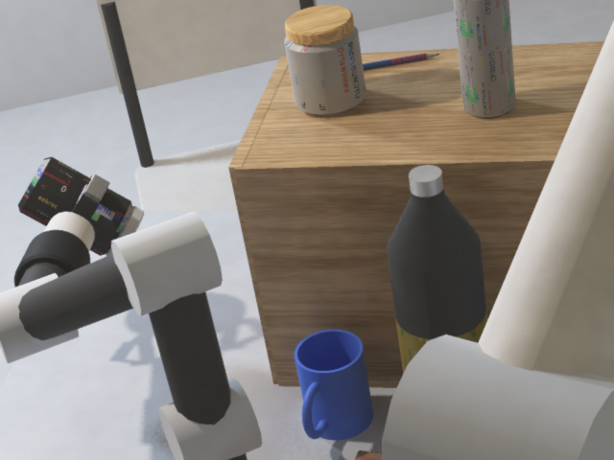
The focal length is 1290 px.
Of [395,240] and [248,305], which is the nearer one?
[395,240]

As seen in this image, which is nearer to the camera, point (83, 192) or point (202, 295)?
point (202, 295)

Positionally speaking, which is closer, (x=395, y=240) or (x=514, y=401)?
(x=514, y=401)

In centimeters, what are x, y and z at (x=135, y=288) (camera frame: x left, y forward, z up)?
(13.7, 102.9, -4.7)

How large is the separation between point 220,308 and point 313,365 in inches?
9.49

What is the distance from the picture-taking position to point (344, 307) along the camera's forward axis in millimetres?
1351

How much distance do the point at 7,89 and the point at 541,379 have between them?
3.572m

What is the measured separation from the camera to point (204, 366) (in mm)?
1093

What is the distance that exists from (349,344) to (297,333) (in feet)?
0.210

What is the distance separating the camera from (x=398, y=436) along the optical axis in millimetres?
671

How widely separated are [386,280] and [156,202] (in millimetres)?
1265

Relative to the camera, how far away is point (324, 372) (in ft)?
4.251

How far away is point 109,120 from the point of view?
3899 millimetres

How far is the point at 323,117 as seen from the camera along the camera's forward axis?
1.345 metres

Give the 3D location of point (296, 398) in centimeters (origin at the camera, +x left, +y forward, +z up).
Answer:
(1.1, 141.0, -18.4)

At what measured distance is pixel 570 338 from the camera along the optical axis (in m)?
0.671

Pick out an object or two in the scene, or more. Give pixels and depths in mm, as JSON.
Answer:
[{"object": "mug", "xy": [334, 391], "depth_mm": 1308}]

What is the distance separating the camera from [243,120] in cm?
377.0
